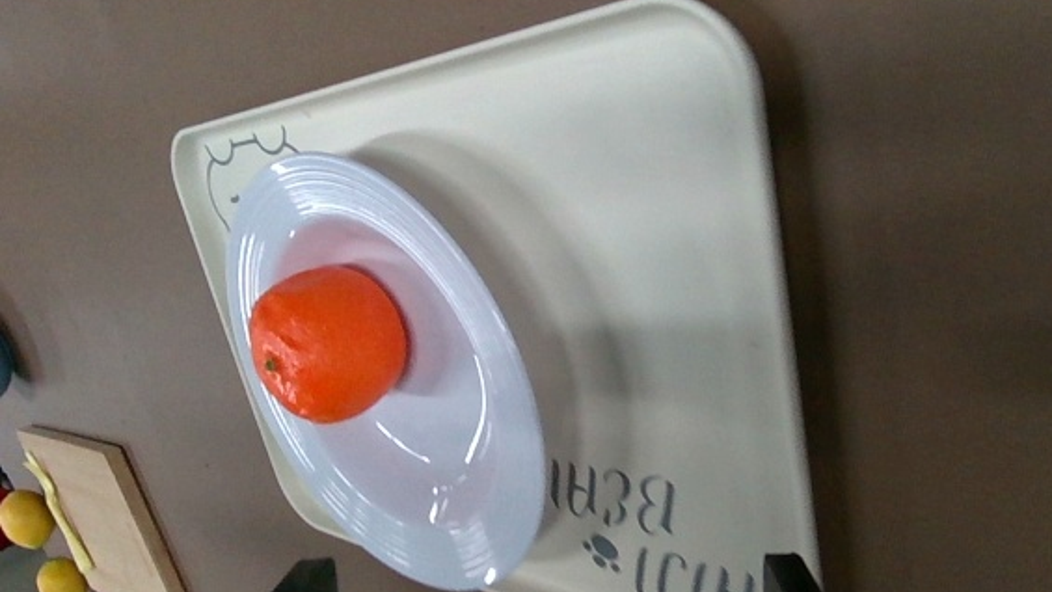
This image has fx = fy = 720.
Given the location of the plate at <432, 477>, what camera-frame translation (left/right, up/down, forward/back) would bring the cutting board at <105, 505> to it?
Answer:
Right 45.1 cm, then up 12.8 cm, then back 39.4 cm
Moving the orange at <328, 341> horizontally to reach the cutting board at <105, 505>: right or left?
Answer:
Left
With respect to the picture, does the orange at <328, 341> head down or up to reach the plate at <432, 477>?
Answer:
Down
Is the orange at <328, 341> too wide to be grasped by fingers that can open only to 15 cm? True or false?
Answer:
False
